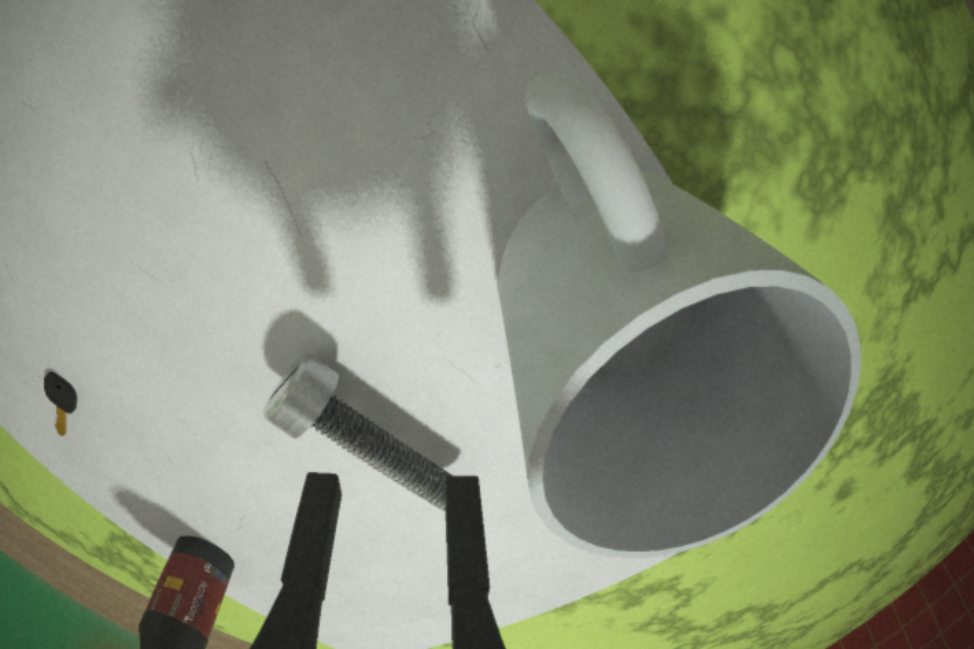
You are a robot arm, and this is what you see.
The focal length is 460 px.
To aim the arm at the bottle, jog it 13.6 cm to the left and 14.7 cm down.
To aim the arm at the mug, jog it 10.2 cm to the right and 1.4 cm up.
To aim the arm at the surface at (676, 125), jog it 9.1 cm to the right and 9.8 cm up.
Between the key and the bolt, the closer to the fingers is the bolt.
